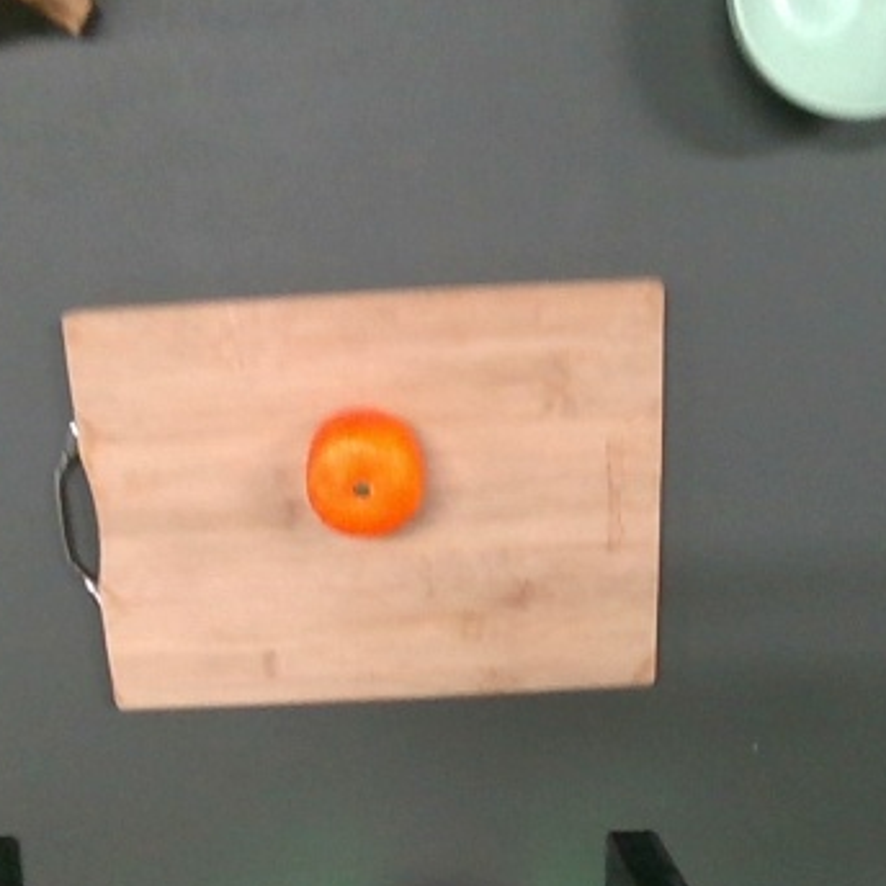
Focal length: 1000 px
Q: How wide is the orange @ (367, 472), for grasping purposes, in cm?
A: approximately 6.2 centimetres
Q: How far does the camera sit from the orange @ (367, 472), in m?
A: approximately 0.514 metres
